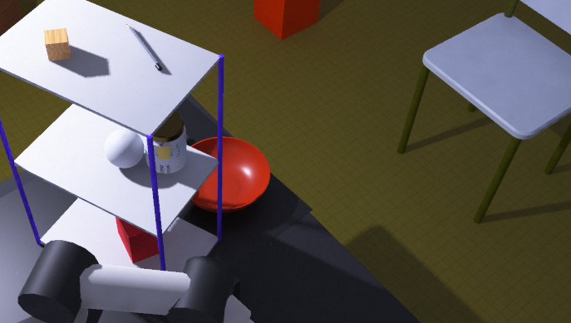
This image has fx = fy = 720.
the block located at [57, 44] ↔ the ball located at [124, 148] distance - 22 centimetres
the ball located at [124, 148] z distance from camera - 119 centimetres
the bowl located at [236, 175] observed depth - 155 centimetres
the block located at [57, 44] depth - 103 centimetres
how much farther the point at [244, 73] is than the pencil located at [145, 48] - 181 centimetres
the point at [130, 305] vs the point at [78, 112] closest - the point at [130, 305]
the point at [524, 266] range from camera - 238 centimetres
